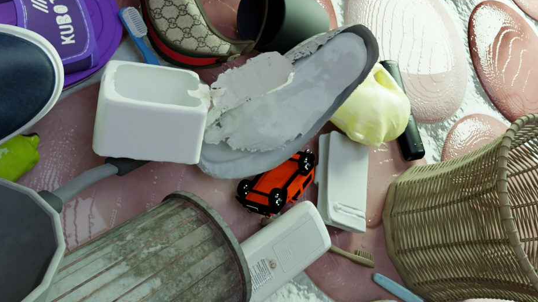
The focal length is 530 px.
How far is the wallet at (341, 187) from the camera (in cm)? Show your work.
Edges: (343, 134), (339, 228)
Physical size across the view ≈ 11.6 cm
Size in pixels = √((343 - 339)² + (228 - 134)²) = 94 px
Distance = focal length · physical size / size in pixels = 530 · 11.6 / 94 = 65.4 cm
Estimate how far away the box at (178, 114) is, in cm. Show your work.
Edges: (99, 89), (291, 80)
Physical size across the view ≈ 18.2 cm
Size in pixels = √((291 - 99)² + (89 - 80)²) = 192 px
Distance = focal length · physical size / size in pixels = 530 · 18.2 / 192 = 50.2 cm
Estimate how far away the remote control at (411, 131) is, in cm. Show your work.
Edges: (384, 60), (416, 160)
Physical size across the view ≈ 15.2 cm
Size in pixels = √((416 - 384)² + (160 - 60)²) = 105 px
Distance = focal length · physical size / size in pixels = 530 · 15.2 / 105 = 76.7 cm
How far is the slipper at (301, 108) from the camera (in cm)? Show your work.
Edges: (212, 177), (368, 30)
Physical size across the view ≈ 24.0 cm
Size in pixels = √((368 - 212)² + (177 - 30)²) = 214 px
Distance = focal length · physical size / size in pixels = 530 · 24.0 / 214 = 59.4 cm
